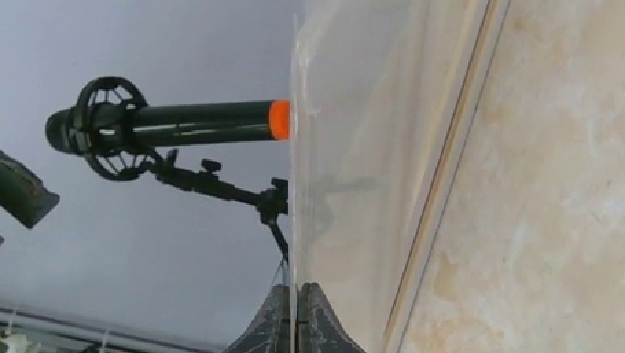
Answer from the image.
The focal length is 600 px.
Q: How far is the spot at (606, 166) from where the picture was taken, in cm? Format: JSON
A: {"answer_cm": 27.0}
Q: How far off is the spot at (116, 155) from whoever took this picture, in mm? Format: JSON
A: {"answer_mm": 538}
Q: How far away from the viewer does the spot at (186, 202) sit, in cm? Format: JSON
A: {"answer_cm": 80.1}
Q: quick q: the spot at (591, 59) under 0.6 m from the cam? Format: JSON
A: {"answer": true}
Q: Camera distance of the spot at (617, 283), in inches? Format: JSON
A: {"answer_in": 9.6}
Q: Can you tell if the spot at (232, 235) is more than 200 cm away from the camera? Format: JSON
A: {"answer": false}
